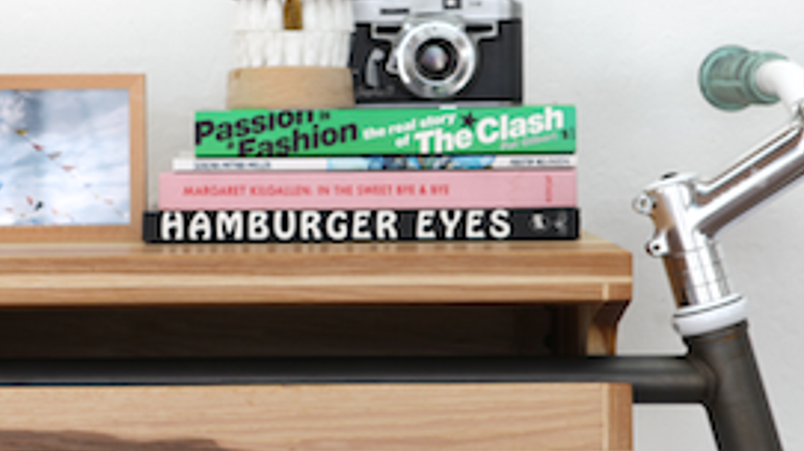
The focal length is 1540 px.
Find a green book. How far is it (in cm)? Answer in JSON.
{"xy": [384, 132], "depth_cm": 91.2}
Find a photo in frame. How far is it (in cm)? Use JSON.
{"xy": [31, 158], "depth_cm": 97.8}
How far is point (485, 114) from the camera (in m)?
0.912
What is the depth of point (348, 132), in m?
0.912
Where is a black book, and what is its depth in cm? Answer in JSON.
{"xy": [360, 226], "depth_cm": 89.5}
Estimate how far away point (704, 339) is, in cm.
87.0
